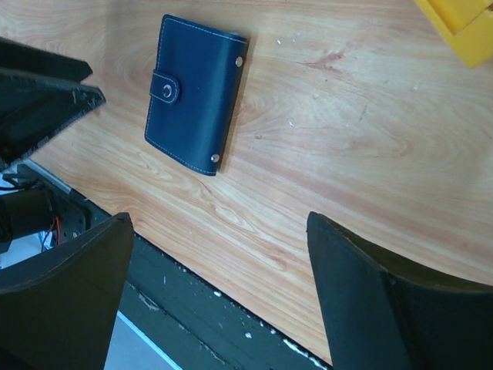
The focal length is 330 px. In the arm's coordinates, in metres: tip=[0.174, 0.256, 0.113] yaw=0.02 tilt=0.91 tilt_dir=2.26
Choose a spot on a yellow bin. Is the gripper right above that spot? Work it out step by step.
Yellow bin: at (480, 25)
Going straight down, the gripper lands at: (305, 185)
Offset right in the picture: about 0.088 m
Offset up in the picture: about 0.079 m
Picture right, in the arm's axes = (cos(yaw), sin(yaw)) = (cos(0.02), sin(0.02)) = (1.000, 0.020)
Picture up, in the arm's axes = (-sin(yaw), cos(yaw)) = (-0.020, 1.000)
Move = offset right * picture right + offset up * picture up = 0.088 * (1.000, 0.020) + 0.079 * (-0.020, 1.000) = (0.086, 0.081) m
Target = tip + move = (0.174, 0.256) + (0.086, 0.081) = (0.260, 0.337) m
Distance to move = sqrt(0.086^2 + 0.081^2) = 0.118 m
Lined up (within 0.02 m)? 0.118 >= 0.02, so no
